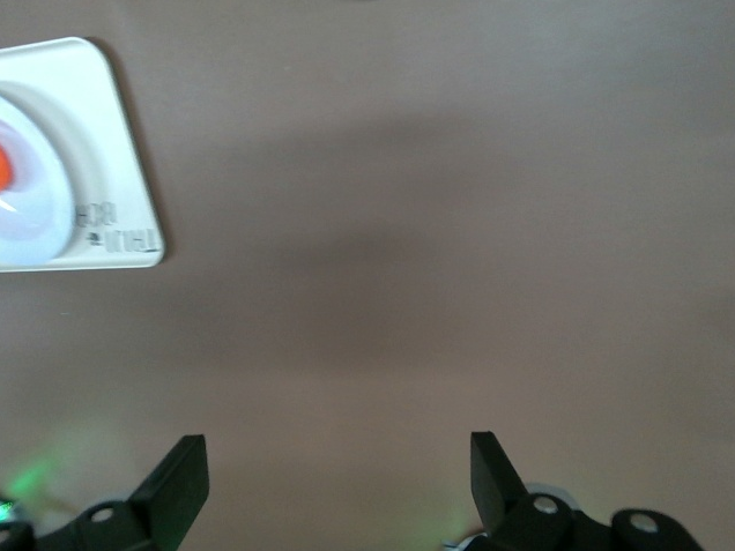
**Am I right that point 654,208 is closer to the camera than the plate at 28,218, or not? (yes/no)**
Yes.

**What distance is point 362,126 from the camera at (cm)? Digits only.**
45.8

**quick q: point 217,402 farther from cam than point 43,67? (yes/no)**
Yes.

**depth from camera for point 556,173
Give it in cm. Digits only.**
43.4

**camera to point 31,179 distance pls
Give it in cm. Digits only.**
57.1

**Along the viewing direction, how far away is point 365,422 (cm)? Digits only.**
61.5

